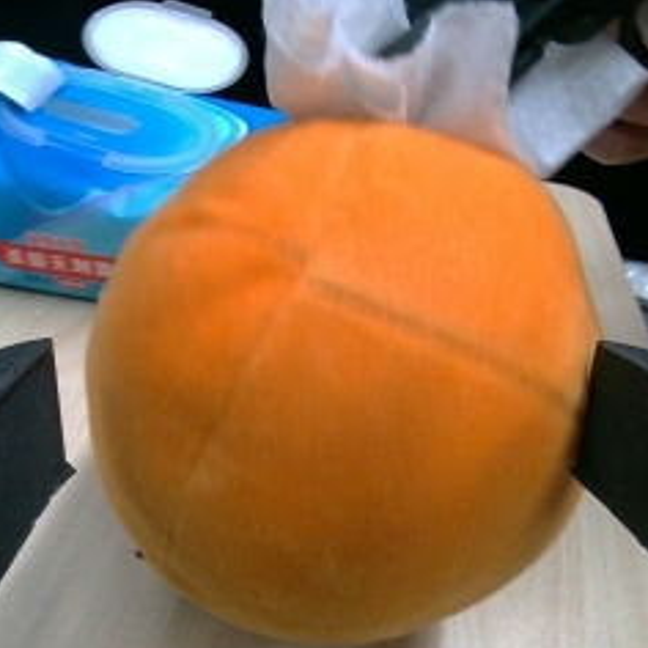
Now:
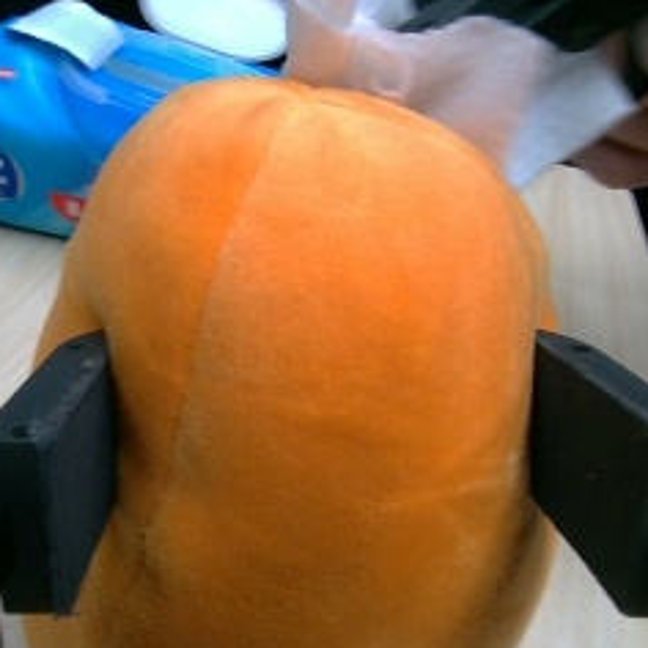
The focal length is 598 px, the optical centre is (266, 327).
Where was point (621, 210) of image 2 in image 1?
[592, 221]
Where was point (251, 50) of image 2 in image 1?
[200, 82]
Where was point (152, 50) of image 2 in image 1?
[95, 88]
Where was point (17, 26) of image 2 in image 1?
out of view
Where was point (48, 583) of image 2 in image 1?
on the gripper
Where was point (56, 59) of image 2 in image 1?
out of view
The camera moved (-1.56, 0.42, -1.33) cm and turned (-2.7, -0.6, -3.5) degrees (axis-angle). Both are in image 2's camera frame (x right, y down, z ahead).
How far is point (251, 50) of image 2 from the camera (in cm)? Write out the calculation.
Match in image 1: (200, 82)
Lens distortion: small
Corrected for the turn = (200, 82) rotated by (2.7, 0.6, 3.5) degrees = (221, 45)
Disparity in x = 221 - 251 = -30 px
Pixels from centre = 221 - 266 = -45 px
Depth = (focal length · move right - pixels from centre · move ahead) / disparity = (598 · (-1.56) - (-45) · (-1.33)) / (-30) = (-932.88 - 59.85) / (-30) = -992.73 / (-30) = 33.1 cm
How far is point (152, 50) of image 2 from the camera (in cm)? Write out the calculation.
Match in image 1: (95, 88)
Lens distortion: small
Corrected for the turn = (95, 88) rotated by (2.7, 0.6, 3.5) degrees = (114, 45)
Disparity in x = 114 - 152 = -38 px
Pixels from centre = 114 - 266 = -152 px
Depth = (focal length · move right - pixels from centre · move ahead) / disparity = (598 · (-1.56) - (-152) · (-1.33)) / (-38) = (-932.88 - 202.16) / (-38) = -1135.04 / (-38) = 29.9 cm
